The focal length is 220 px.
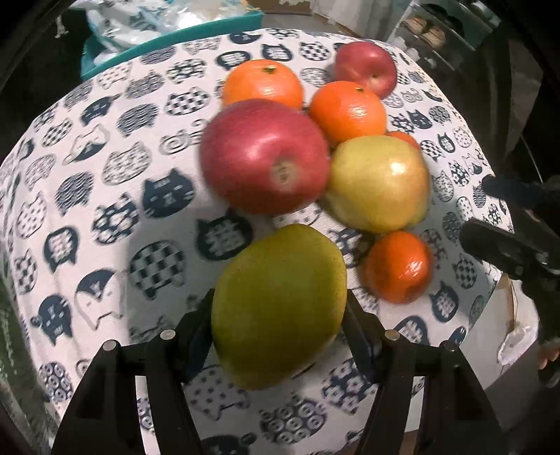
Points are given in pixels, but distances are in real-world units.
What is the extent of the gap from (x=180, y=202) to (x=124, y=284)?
0.068 m

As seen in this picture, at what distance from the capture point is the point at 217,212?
0.140 m

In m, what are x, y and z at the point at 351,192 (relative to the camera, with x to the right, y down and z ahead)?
(0.041, -0.025, 0.115)

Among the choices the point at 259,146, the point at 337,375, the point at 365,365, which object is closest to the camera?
the point at 365,365

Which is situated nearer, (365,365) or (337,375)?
(365,365)

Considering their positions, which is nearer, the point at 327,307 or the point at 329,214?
the point at 327,307

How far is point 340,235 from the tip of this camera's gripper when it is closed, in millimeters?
62

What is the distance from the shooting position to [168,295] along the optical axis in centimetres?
11.8

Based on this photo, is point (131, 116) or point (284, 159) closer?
point (284, 159)

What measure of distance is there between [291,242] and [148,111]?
17.4cm

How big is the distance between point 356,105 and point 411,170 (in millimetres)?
66

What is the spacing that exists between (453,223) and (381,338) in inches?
7.56

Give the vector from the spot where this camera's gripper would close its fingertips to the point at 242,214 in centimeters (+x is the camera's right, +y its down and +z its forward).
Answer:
(-2.4, -5.0, 1.4)

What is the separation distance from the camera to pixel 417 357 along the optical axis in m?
0.061

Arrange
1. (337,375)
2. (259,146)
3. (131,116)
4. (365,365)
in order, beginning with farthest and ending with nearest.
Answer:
1. (131,116)
2. (337,375)
3. (259,146)
4. (365,365)

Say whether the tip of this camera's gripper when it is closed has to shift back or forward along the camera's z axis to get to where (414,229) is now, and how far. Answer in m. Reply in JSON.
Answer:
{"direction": "forward", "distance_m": 0.035}

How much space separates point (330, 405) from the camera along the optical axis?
10.2cm

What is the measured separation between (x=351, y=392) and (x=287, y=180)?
0.440ft

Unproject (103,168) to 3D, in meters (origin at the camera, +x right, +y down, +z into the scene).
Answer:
(-0.139, -0.053, 0.122)

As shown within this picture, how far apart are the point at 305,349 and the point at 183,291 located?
8.4 cm

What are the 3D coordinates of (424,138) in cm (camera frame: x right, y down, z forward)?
(18.4, -12.4, 20.5)

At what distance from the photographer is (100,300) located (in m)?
0.100

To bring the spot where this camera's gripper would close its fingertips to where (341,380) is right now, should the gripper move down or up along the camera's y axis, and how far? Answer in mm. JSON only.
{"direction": "down", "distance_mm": 58}

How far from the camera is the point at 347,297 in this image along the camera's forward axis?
0.099 m

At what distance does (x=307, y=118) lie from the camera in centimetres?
10.2

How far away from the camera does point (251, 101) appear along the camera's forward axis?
0.320 ft

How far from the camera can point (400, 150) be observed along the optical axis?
0.104 metres
